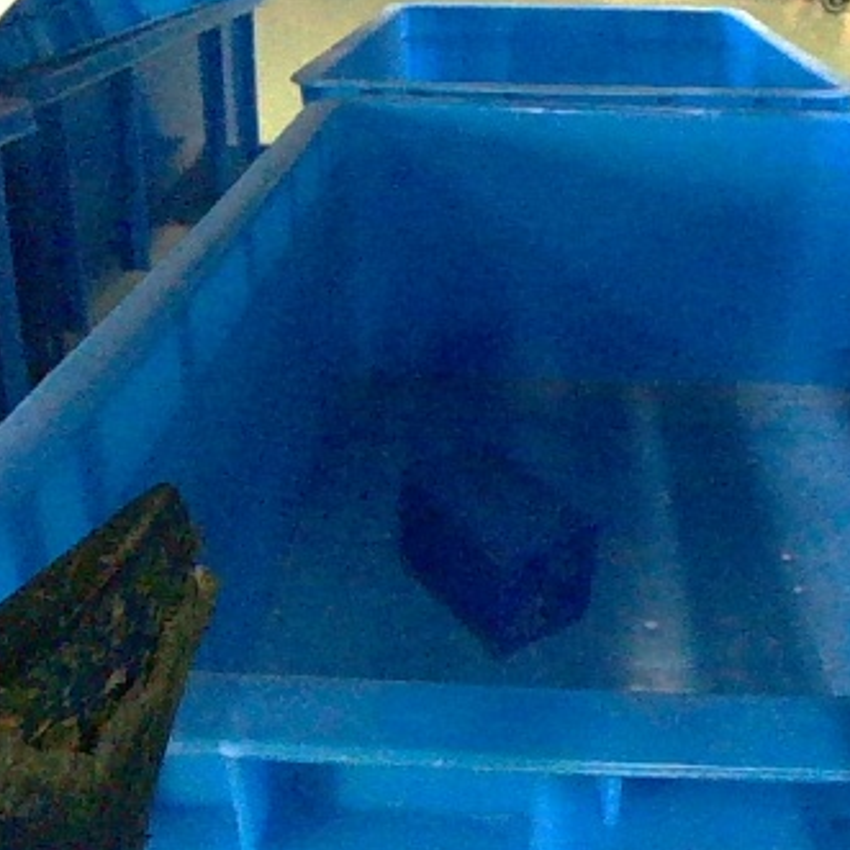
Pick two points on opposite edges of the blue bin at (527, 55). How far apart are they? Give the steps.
Real size ≈ 32.1 cm
Opposite edges: (327, 51), (815, 61)
Apparent size = √((815 − 327)² + (61 − 51)²) = 488 px
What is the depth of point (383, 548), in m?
0.445
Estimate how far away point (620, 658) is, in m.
0.394
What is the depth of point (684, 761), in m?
0.141
